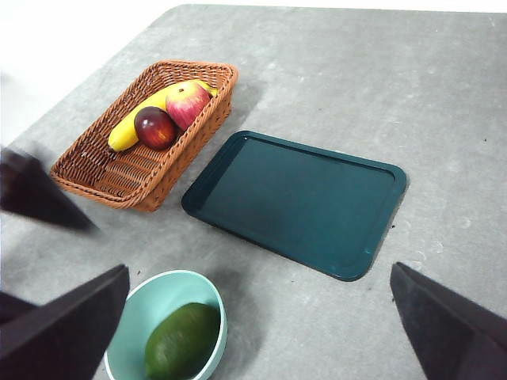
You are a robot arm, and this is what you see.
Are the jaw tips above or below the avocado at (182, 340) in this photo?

above

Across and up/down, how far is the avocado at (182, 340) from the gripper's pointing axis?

7 cm to the left and 18 cm down

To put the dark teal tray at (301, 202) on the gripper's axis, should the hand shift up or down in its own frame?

down

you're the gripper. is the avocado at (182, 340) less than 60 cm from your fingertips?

yes

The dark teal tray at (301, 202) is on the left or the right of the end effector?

right

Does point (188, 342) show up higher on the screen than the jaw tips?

no

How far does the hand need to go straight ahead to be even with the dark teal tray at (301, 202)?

31 cm

